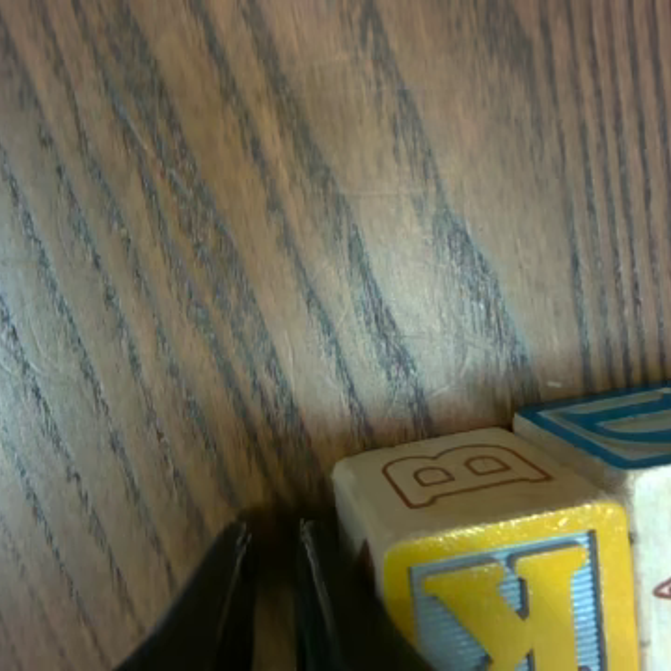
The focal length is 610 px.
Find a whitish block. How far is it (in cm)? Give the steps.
Pixel: (489, 534)
Edge pixels: (371, 562), (626, 544)
Apparent span = √((626 − 371)² + (562 − 544)²) = 256 px
Actual span ≈ 3.1 cm
Depth = focal length × actual span ÷ apparent span = 610 × 3.1 ÷ 256 = 7.4 cm
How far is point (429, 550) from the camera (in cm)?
7.0
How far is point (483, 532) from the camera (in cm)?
7.0
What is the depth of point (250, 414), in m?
0.095
